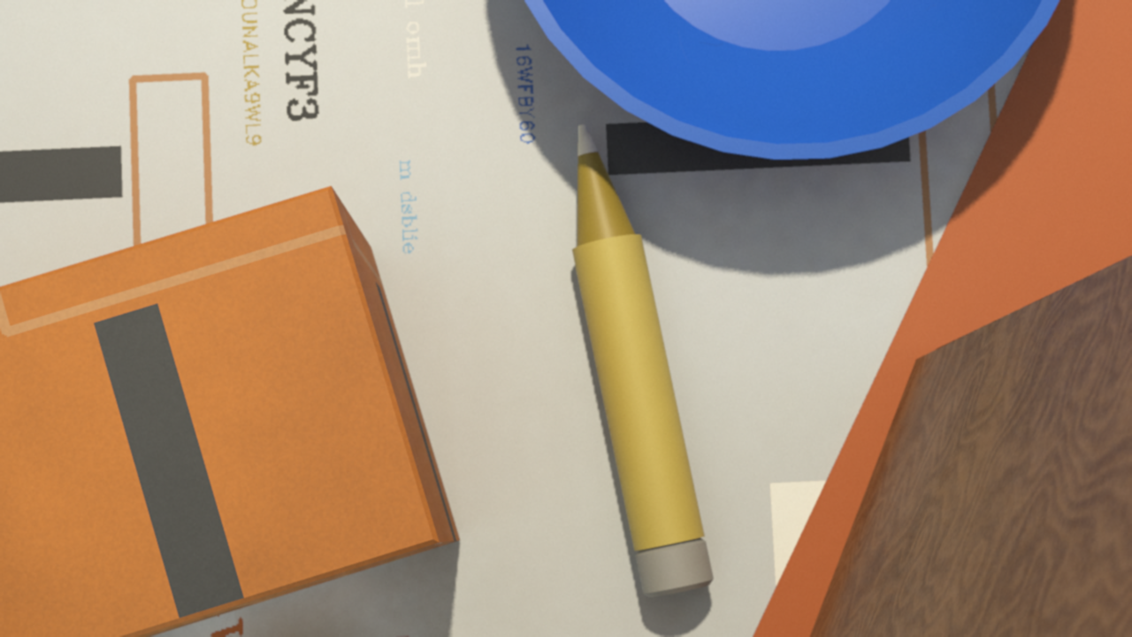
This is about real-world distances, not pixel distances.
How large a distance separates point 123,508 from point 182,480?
11 mm

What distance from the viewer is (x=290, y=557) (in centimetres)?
36.0

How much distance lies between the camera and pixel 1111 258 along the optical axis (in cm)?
44.7

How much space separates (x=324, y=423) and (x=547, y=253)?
0.098m

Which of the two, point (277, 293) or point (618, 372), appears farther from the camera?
point (618, 372)

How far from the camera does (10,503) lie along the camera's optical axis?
36.1cm

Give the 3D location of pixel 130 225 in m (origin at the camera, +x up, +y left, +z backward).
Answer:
(0.019, 0.090, -0.448)

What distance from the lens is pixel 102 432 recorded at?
0.362 meters

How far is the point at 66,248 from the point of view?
44.7cm

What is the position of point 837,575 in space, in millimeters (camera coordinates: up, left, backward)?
(-51, -54, -433)

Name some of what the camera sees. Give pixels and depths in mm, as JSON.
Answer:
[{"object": "marker", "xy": [637, 387], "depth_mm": 431}]

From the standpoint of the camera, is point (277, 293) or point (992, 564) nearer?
point (992, 564)

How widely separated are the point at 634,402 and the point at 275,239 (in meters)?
0.095

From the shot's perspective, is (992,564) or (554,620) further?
(554,620)

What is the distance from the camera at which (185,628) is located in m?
0.440

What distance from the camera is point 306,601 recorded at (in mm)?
441

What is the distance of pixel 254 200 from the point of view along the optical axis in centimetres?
44.9

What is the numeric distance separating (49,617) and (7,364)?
43 mm
